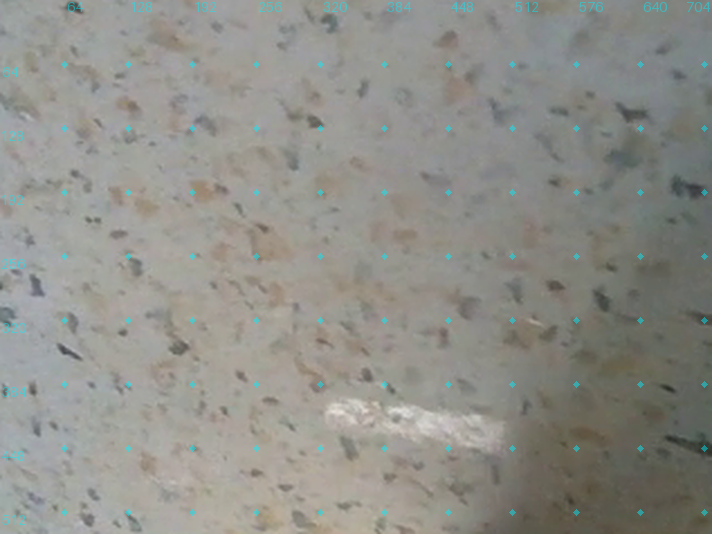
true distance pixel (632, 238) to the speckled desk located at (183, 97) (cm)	5
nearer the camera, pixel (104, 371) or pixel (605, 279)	pixel (605, 279)
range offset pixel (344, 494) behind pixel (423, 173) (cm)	2
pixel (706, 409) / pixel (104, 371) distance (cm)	8
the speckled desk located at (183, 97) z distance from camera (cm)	10
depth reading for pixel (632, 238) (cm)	8
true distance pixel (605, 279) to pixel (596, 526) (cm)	3
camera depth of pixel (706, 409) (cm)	8
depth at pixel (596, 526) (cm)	9
